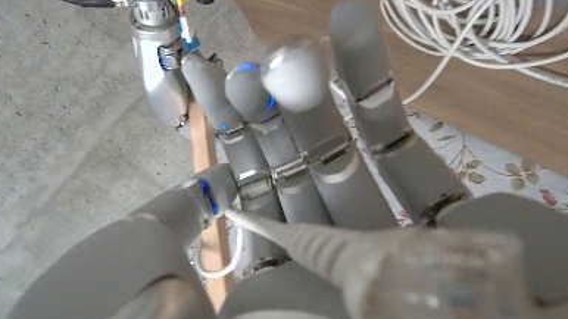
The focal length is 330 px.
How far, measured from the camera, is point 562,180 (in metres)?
0.480

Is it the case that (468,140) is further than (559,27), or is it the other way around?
(468,140)

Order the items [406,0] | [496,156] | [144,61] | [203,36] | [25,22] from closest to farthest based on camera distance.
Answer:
1. [144,61]
2. [406,0]
3. [496,156]
4. [25,22]
5. [203,36]

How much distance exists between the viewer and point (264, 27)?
0.888m

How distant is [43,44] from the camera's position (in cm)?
65.4

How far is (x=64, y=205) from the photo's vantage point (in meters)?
0.800

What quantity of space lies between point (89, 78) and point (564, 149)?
87.3cm

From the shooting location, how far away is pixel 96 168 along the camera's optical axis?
0.817 meters

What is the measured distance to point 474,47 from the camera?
0.414 meters

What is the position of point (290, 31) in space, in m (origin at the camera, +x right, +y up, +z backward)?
(0.012, 0.278, -0.789)

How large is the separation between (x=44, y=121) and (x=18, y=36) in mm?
170

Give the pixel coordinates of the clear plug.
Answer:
(446, 297)

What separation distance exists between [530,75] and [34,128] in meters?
0.900

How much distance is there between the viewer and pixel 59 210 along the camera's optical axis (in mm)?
798

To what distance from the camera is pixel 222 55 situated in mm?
921

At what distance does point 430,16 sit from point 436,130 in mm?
225

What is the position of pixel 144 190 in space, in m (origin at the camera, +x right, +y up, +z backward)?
(-0.411, -0.084, -0.926)

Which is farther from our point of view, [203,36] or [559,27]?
[203,36]
